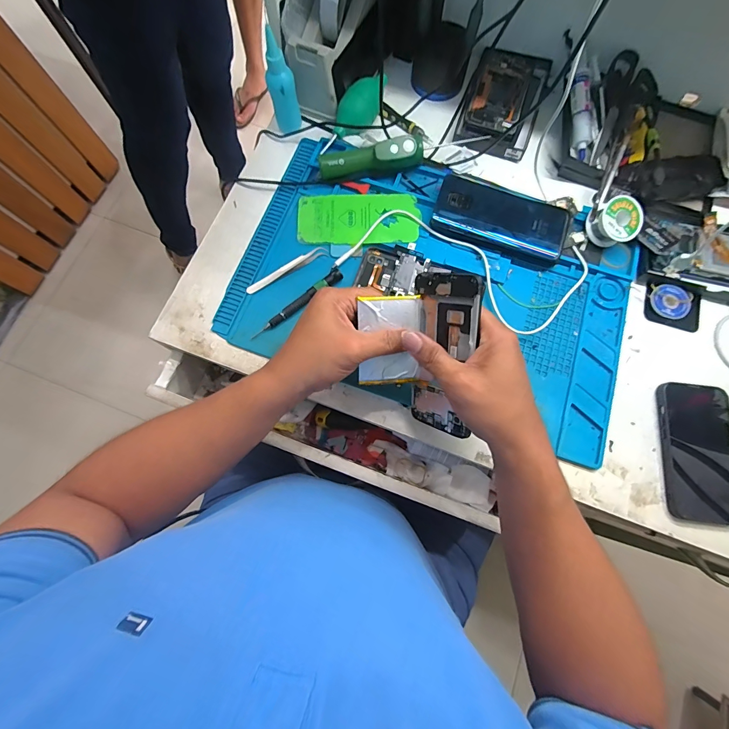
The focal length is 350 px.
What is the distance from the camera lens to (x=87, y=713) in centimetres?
14.7

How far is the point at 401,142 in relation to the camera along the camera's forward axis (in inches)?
17.66

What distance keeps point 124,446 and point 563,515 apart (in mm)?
385

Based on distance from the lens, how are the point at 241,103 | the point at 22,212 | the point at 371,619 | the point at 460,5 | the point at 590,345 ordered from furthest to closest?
1. the point at 241,103
2. the point at 22,212
3. the point at 460,5
4. the point at 590,345
5. the point at 371,619

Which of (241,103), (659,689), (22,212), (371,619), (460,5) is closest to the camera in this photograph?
(371,619)

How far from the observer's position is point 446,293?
12.68 inches

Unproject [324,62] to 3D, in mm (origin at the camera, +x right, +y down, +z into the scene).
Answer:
(-51, -380, 445)

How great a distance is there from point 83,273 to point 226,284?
123.7cm

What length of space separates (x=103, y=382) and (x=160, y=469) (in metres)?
1.30

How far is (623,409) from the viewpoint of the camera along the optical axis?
41.7cm

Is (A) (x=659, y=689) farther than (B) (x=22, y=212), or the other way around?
(B) (x=22, y=212)

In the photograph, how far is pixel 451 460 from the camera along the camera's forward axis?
0.46 meters

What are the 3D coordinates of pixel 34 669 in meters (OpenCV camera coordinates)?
(-0.148, 0.137, 0.158)

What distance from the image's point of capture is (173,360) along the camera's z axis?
1.478 ft

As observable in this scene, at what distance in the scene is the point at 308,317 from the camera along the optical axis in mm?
330

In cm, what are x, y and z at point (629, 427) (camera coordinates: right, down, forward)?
(30.8, 7.4, 41.0)

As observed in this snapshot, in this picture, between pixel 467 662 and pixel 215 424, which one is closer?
pixel 467 662

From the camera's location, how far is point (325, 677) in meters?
0.18

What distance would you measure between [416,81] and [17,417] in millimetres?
1664

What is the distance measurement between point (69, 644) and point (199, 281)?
0.38m

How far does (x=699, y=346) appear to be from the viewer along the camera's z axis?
439 mm

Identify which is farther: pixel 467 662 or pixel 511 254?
pixel 511 254

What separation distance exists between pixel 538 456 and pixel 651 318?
0.32 m
